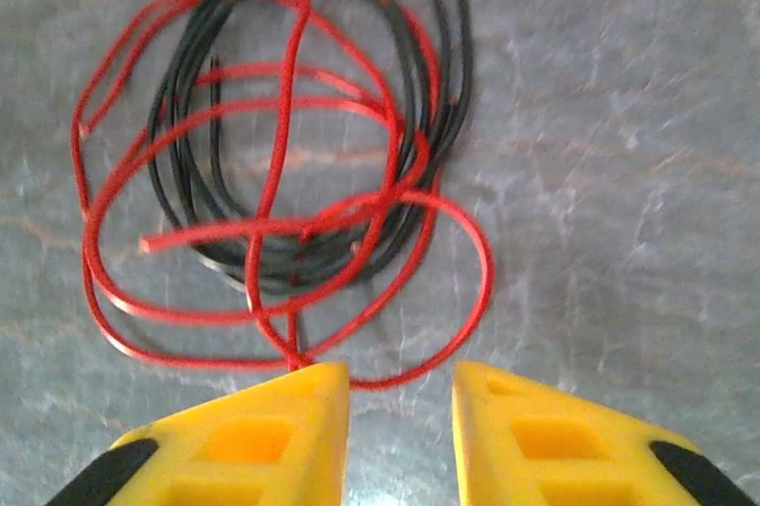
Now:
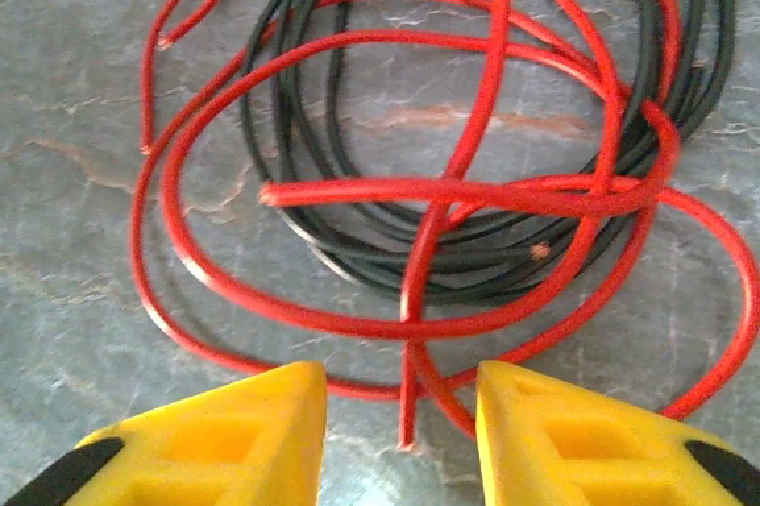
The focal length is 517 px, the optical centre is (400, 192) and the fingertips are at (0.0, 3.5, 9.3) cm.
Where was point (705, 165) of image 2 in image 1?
[466, 169]
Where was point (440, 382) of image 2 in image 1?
[299, 351]
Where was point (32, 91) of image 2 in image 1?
out of view
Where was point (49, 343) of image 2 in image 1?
[35, 375]
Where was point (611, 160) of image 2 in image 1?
[392, 177]
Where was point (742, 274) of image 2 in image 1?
[480, 248]
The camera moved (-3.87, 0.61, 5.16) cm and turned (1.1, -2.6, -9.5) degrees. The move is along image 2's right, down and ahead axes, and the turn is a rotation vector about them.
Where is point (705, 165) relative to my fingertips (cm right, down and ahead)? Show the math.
In image 1: (466, 169)
Lens distortion: small
Corrected for the turn = (466, 169) rotated by (-1.1, 2.6, 9.5) degrees = (492, 192)
Parallax in x = 492 - 705 = -213 px
Pixels from centre = 492 - 400 = 92 px
Depth = (focal length · move right - pixels from centre · move ahead) / parallax = (517 · (-3.87) - 92 · 5.16) / (-213) = (-2000.79 - 474.72) / (-213) = -2475.51 / (-213) = 11.6 cm
Right of the camera = (x - centre x) · depth / focal length = (705 - 400) · 11.6 / 517 = 6.8 cm
Down from the camera = (y - centre y) · depth / focal length = (165 - 192) · 11.6 / 517 = -0.6 cm
Offset = (right, down, depth) - fingertips = (6.8, -0.6, 11.6) - (0.0, 3.5, 9.3) = (6.8, -4.1, 2.3) cm
Between the fingers? no
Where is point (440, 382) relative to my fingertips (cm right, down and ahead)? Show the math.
In image 1: (299, 351)
Lens distortion: small
Corrected for the turn = (299, 351) rotated by (-1.1, 2.6, 9.5) degrees = (297, 344)
Parallax in x = 297 - 440 = -143 px
Pixels from centre = 297 - 400 = -103 px
Depth = (focal length · move right - pixels from centre · move ahead) / parallax = (517 · (-3.87) - (-103) · 5.16) / (-143) = (-2000.79 - (-531.48)) / (-143) = -1469.31 / (-143) = 10.3 cm
Right of the camera = (x - centre x) · depth / focal length = (440 - 400) · 10.3 / 517 = 0.8 cm
Down from the camera = (y - centre y) · depth / focal length = (382 - 192) · 10.3 / 517 = 3.8 cm
Offset = (right, down, depth) - fingertips = (0.8, 3.8, 10.3) - (0.0, 3.5, 9.3) = (0.8, 0.3, 1.0) cm
Between the fingers? maybe
